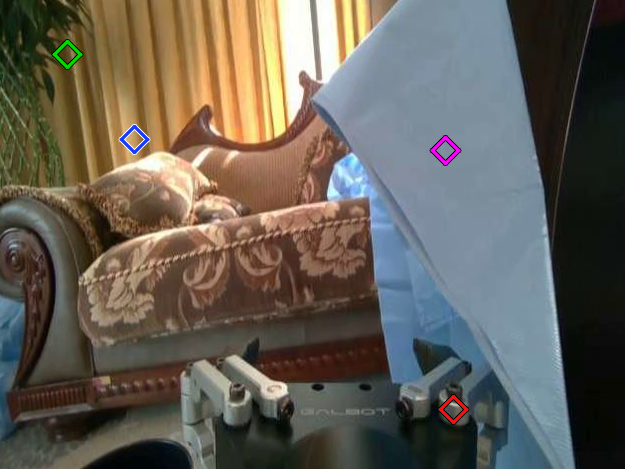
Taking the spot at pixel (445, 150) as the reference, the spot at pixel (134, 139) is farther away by 241 cm.
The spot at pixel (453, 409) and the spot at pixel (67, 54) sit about 306 cm from each other.
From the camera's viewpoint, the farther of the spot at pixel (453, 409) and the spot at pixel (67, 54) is the spot at pixel (67, 54).
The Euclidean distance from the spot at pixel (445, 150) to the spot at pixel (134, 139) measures 287 cm.
